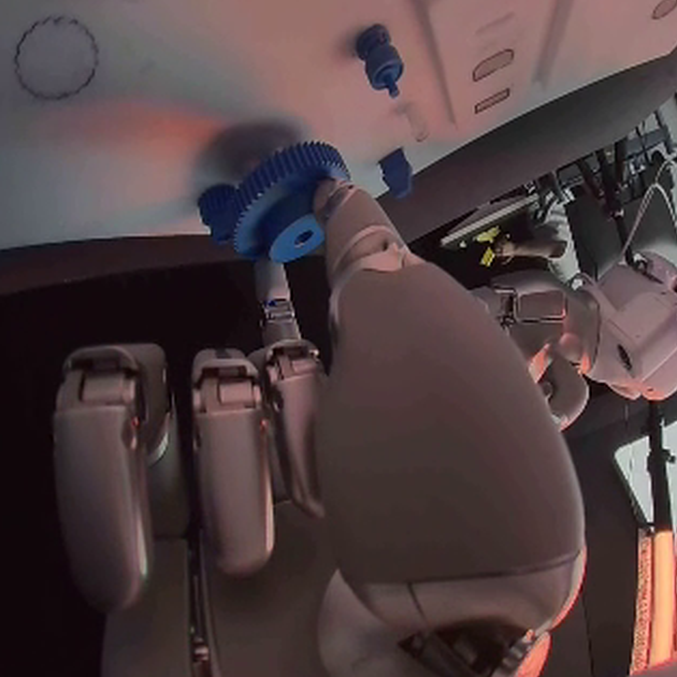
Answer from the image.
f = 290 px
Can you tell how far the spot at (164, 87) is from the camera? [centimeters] 7.0cm
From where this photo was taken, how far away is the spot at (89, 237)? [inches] 4.5in
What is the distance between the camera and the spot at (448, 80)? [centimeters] 11.1cm
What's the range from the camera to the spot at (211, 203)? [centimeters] 13.8cm
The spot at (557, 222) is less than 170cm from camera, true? Yes
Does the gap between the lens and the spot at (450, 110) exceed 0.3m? No
